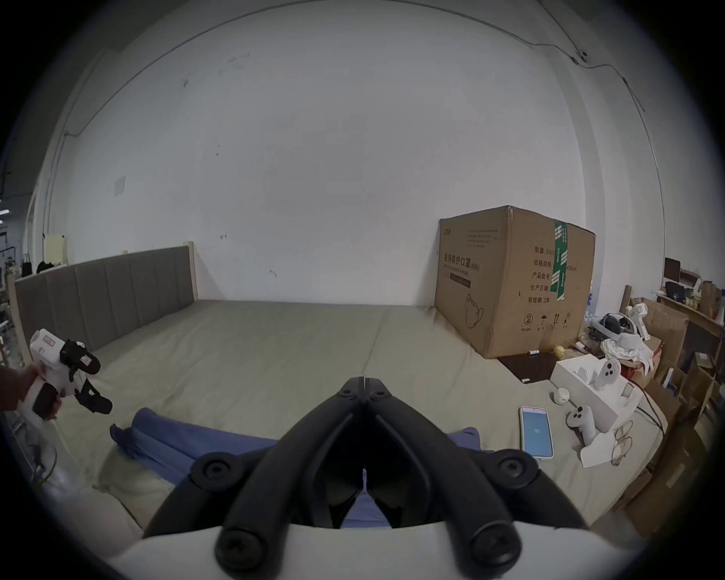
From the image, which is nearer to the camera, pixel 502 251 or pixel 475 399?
pixel 475 399

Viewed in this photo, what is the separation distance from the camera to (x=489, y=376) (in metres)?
0.516

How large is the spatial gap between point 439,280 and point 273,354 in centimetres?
90.6

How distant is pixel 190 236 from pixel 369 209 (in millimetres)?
1164

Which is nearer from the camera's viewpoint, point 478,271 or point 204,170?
point 478,271

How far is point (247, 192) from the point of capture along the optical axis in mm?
1046

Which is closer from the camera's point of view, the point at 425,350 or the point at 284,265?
the point at 425,350

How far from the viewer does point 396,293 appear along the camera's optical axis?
120.2cm

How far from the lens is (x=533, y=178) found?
1.034 m

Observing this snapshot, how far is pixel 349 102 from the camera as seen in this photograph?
93.6cm

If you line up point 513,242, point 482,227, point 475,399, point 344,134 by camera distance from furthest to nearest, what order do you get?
1. point 344,134
2. point 482,227
3. point 513,242
4. point 475,399

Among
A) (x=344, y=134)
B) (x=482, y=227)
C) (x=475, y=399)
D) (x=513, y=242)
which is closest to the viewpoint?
(x=475, y=399)

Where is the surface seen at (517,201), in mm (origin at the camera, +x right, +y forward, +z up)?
(1003, 1078, 574)

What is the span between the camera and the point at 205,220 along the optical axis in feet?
3.506

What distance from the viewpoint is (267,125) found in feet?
3.120

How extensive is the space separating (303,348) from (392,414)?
64.2 cm

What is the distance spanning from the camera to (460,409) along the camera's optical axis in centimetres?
40.2

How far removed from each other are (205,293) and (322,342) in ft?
3.327

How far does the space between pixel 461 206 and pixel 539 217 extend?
63.6 cm

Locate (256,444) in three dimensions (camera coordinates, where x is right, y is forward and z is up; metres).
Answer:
(-0.188, 0.289, -0.275)

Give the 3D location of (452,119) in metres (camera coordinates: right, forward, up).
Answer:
(0.550, 0.958, 1.043)

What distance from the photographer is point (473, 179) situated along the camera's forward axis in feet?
3.457

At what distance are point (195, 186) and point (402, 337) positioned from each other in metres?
1.517
